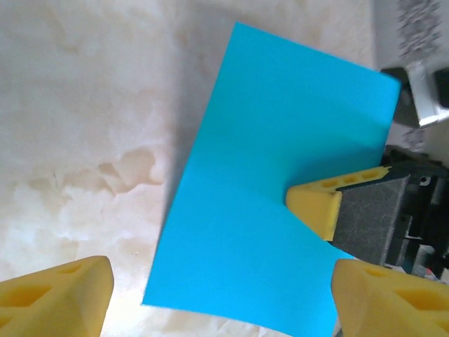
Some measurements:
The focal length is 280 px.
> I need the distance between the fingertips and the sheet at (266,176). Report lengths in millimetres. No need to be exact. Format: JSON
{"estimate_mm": 100}
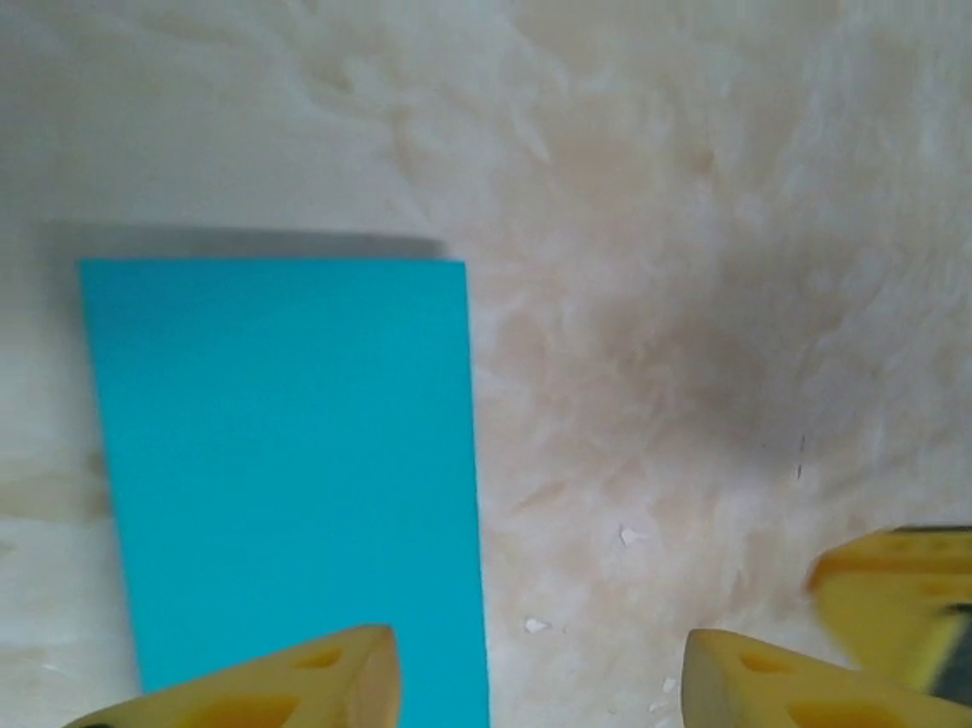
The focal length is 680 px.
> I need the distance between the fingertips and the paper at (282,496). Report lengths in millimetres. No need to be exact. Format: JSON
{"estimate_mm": 108}
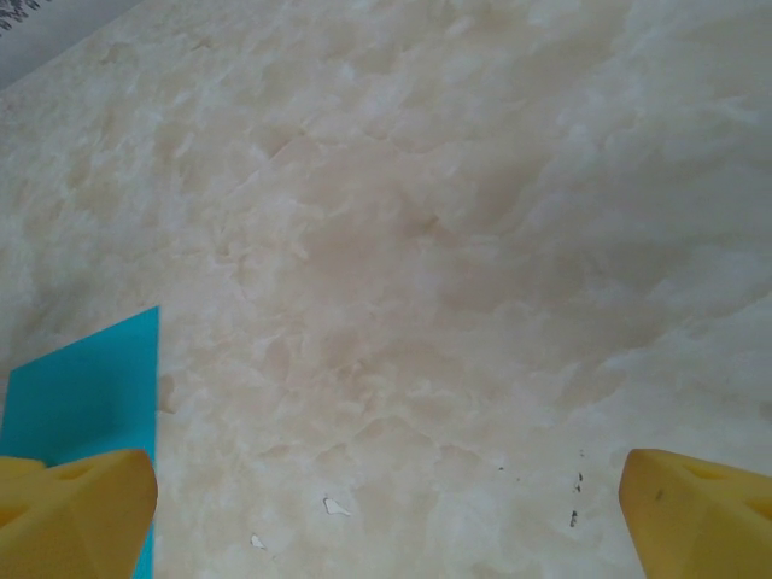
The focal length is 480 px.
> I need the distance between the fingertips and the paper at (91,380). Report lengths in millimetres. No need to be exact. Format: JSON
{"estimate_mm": 353}
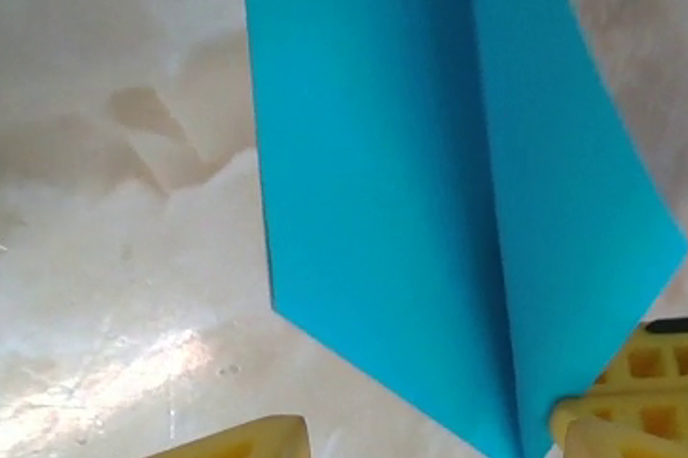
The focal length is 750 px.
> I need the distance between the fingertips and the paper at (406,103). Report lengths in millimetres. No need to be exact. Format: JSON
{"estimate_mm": 108}
